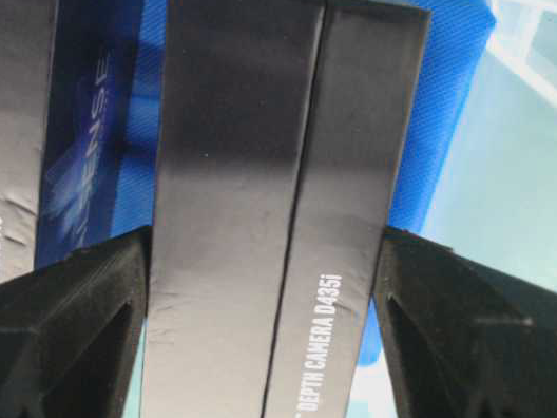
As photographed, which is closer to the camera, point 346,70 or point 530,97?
point 346,70

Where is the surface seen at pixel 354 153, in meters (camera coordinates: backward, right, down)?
(-0.136, 0.015, -0.011)

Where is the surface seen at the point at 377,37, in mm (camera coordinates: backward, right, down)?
(-128, 18, -32)

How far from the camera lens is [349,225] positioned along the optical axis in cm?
14.2

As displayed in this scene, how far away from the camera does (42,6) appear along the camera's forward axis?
136mm

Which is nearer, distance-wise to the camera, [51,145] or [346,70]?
[346,70]

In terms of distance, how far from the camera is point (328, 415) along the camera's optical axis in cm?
16.4

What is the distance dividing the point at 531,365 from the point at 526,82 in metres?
0.117

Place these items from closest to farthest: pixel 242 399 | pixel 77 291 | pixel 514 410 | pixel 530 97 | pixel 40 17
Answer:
1. pixel 514 410
2. pixel 77 291
3. pixel 40 17
4. pixel 242 399
5. pixel 530 97

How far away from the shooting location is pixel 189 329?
0.490 ft

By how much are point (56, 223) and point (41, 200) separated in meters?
0.019

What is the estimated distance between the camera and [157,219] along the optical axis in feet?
0.449

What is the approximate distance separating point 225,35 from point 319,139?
27 mm

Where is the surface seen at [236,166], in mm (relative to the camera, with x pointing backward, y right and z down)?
(-134, -8, -8)

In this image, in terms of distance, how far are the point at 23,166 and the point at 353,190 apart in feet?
0.235

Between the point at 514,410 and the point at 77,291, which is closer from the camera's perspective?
the point at 514,410

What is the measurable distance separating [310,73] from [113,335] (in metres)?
0.063

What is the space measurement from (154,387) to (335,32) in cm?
8.9

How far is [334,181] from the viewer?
13.8cm

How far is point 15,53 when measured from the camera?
13.9cm

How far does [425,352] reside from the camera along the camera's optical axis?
12.8 centimetres

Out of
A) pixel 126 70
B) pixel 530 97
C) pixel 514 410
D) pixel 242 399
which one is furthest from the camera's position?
pixel 126 70

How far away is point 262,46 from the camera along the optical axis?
125mm
